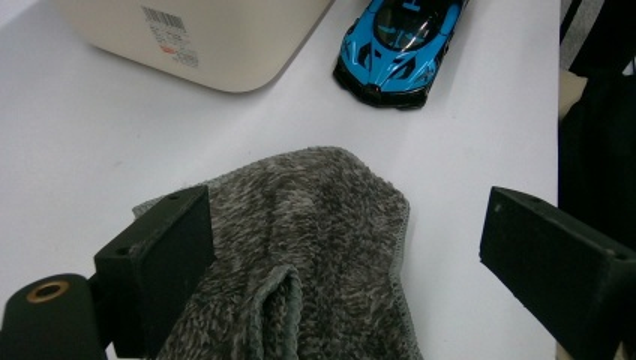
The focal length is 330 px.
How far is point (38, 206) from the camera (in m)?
0.19
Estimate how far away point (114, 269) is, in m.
0.06
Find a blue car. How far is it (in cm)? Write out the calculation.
Position in the image: (396, 41)
Opposite edges: (352, 26), (439, 61)
Size in the image = sqrt((439 - 352)^2 + (61 - 26)^2) = 94 px
True size ≈ 6.5 cm
Depth = focal length * true size / size in the image = 330 * 6.5 / 94 = 22.8 cm
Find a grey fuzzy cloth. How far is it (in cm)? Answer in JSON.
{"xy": [299, 296], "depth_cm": 10.1}
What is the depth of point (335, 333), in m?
0.11
